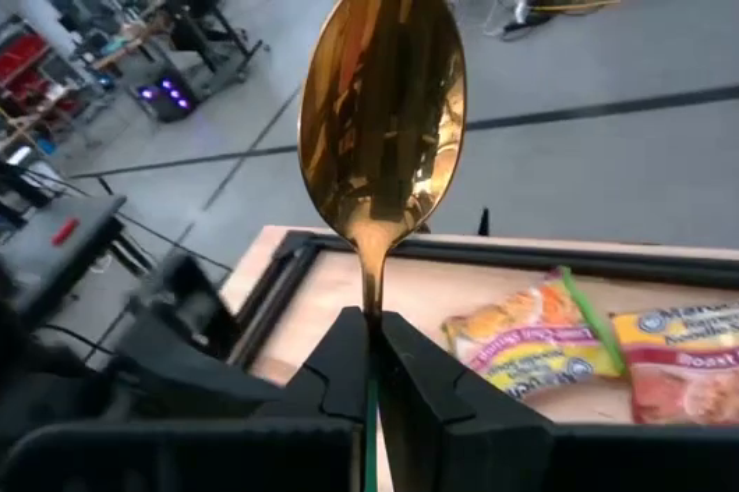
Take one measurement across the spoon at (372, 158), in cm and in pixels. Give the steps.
Real span ≈ 3.6 cm
Edges: (299, 158), (459, 158)
Apparent span = 459 - 299 = 160 px
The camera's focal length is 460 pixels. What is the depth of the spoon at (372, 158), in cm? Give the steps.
Depth = focal length · real span / apparent span = 460 · 3.6 / 160 = 10.3 cm
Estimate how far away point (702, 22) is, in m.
1.88
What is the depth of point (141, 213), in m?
3.77
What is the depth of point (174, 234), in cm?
317.5
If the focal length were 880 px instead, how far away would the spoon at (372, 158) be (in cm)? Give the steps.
Depth = focal length · real span / apparent span = 880 · 3.6 / 160 = 19.8 cm
